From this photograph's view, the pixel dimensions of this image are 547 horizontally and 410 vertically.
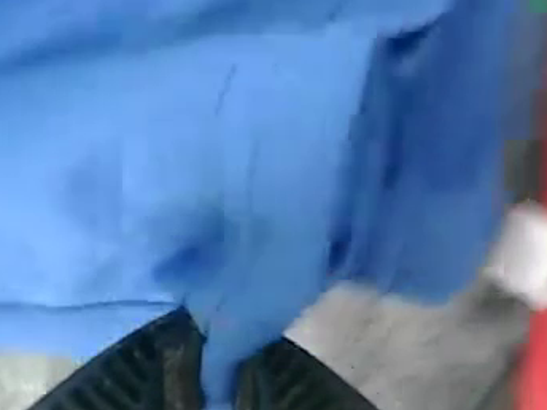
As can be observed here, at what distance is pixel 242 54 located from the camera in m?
0.12

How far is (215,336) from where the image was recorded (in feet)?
0.41

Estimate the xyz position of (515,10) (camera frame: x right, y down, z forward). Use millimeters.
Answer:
(42, -34, 127)

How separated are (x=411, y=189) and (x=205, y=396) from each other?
0.05 m

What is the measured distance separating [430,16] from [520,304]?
69 millimetres

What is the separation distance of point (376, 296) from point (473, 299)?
0.02 metres

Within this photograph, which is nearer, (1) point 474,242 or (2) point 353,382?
(1) point 474,242

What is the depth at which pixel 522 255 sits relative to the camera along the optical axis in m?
0.13

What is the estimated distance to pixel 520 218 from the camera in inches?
5.28

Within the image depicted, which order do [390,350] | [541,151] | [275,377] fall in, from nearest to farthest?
[275,377], [541,151], [390,350]

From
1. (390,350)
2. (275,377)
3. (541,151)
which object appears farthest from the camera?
(390,350)

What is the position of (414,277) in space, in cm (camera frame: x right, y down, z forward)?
(2.7, 1.4, 13.6)

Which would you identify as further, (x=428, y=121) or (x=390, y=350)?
(x=390, y=350)

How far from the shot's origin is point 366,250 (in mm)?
132

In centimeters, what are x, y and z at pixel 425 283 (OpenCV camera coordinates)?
(2.9, 1.5, 13.7)

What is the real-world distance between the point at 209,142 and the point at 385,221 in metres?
0.04

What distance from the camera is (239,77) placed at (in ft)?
0.40

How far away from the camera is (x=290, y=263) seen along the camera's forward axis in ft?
0.42

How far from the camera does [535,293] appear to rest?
0.13 metres

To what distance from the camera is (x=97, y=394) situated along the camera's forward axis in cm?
10.3

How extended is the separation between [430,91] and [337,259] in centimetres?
3.4

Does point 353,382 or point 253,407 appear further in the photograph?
point 353,382
